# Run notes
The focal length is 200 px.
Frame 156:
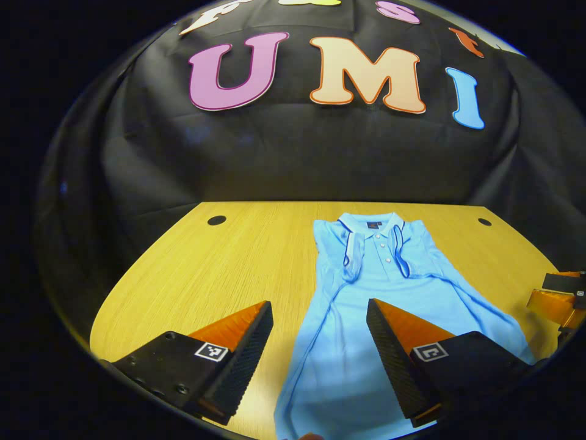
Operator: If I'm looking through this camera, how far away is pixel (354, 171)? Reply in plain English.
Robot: Estimated at 506 mm.
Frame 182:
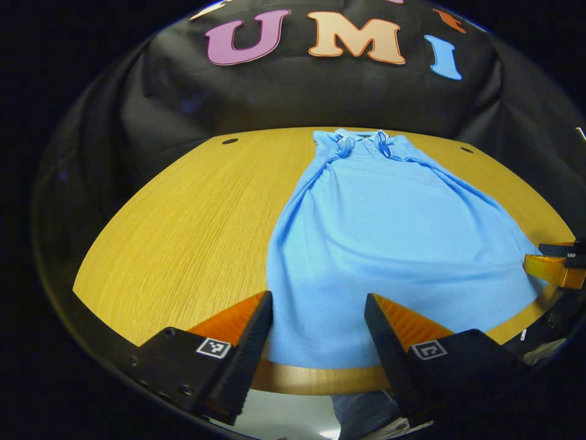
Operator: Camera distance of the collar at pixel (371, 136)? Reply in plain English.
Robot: 465 mm or so.
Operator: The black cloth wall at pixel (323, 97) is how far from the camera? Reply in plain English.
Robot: The black cloth wall at pixel (323, 97) sits about 527 mm away.
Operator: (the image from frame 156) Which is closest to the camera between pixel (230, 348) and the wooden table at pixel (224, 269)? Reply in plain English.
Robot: Pretty sure it's pixel (230, 348).
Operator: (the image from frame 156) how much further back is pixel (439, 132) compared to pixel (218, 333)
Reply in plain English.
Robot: Close to 312 mm.
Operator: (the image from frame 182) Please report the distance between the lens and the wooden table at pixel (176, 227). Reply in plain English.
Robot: Somewhere near 240 mm.
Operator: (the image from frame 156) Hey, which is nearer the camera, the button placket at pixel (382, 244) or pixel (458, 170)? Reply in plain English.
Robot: The button placket at pixel (382, 244) is closer to the camera.
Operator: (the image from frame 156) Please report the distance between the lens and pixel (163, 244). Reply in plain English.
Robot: 394 mm.
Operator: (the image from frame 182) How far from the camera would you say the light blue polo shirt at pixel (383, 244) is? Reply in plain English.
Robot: The light blue polo shirt at pixel (383, 244) sits about 178 mm away.
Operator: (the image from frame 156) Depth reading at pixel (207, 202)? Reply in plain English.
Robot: I'd say 598 mm.
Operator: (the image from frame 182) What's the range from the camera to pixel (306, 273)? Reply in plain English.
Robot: It's about 166 mm away.
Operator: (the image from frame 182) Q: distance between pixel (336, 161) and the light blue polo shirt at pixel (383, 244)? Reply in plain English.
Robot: The distance is about 227 mm.
